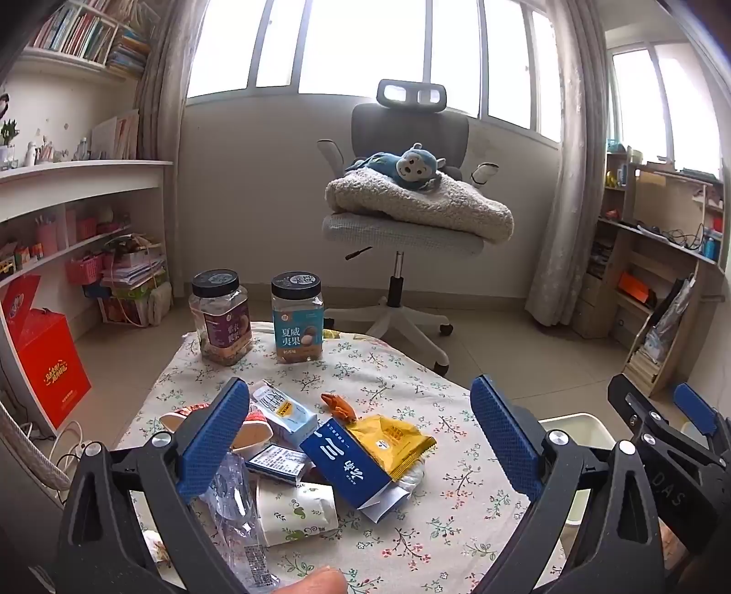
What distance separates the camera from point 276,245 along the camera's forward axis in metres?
1.277

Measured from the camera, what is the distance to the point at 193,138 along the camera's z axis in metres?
1.014

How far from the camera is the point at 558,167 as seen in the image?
1.223 meters

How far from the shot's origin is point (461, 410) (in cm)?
39.3

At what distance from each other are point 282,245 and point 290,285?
0.930 metres

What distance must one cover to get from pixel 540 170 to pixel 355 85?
1.104m

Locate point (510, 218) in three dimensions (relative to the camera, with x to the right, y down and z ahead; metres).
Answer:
(0.400, -0.225, 0.651)

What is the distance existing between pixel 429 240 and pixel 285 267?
83.4cm

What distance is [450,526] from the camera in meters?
0.214

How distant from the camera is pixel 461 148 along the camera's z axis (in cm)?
96.0

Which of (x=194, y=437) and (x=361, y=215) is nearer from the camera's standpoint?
(x=194, y=437)

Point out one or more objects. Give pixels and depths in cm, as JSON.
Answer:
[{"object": "light-blue milk carton", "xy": [283, 411], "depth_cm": 32.7}, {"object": "office chair", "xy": [402, 220], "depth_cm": 70.2}, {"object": "orange wrapper", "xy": [338, 407], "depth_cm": 37.4}, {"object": "yellow wrapper", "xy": [393, 439], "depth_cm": 30.8}, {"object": "blue carton", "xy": [347, 471], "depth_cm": 22.7}, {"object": "floral-clothed table", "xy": [411, 379], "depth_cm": 47.5}]

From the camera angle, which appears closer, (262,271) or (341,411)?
(341,411)

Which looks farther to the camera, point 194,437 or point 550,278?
point 550,278

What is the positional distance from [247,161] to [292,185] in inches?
9.86

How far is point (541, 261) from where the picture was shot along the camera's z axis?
4.371ft

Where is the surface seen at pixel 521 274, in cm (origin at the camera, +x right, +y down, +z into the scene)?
(94.6, -16.4, 145.4)

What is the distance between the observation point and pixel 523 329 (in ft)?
4.299
